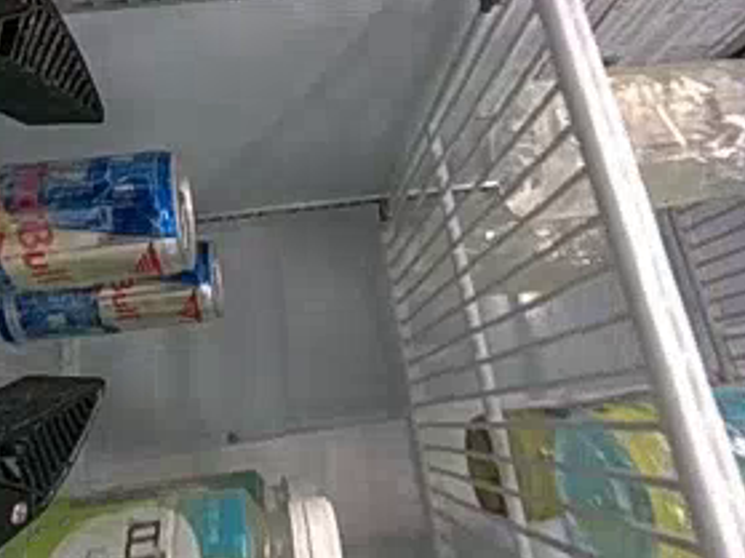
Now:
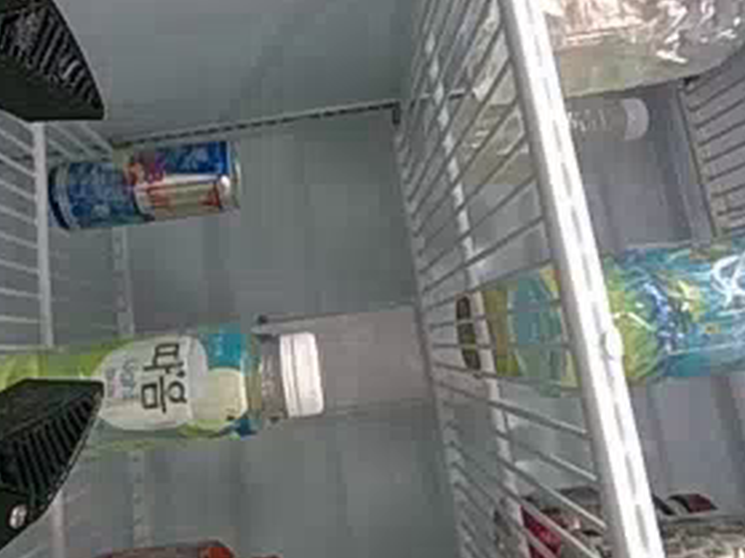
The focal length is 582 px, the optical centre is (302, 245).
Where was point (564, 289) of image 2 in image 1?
[689, 476]
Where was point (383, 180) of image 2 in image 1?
[367, 279]
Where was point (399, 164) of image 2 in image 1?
[387, 262]
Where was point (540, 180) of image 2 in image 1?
[642, 331]
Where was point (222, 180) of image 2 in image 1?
[203, 286]
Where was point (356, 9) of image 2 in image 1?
[357, 104]
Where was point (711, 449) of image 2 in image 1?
out of view
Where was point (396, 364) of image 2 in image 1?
[387, 490]
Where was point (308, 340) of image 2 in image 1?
[324, 505]
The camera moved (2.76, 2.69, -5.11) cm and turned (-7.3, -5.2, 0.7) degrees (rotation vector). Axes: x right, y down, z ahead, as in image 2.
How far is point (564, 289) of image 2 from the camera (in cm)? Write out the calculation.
Match in image 1: (689, 476)
Lens distortion: small
Corrected for the turn = (689, 476) rotated by (7.3, 5.2, -0.7) degrees = (754, 401)
Parallax in x = 754 - 564 = 190 px
Pixels from centre = 754 - 302 = 452 px
Depth = (focal length × move right - pixels from centre × move ahead) / parallax = (582 × 2.76 - 452 × (-5.11)) / 190 = (1606.32 - (-2309.72)) / 190 = 3916.04 / 190 = 20.6 cm
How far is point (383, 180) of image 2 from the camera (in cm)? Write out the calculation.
Match in image 1: (367, 279)
Lens distortion: small
Corrected for the turn = (367, 279) rotated by (7.3, 5.2, -0.7) degrees = (421, 204)
Parallax in x = 421 - 383 = 38 px
Pixels from centre = 421 - 302 = 119 px
Depth = (focal length × move right - pixels from centre × move ahead) / parallax = (582 × 2.76 - 119 × (-5.11)) / 38 = (1606.32 - (-608.09)) / 38 = 2214.41 / 38 = 58.3 cm
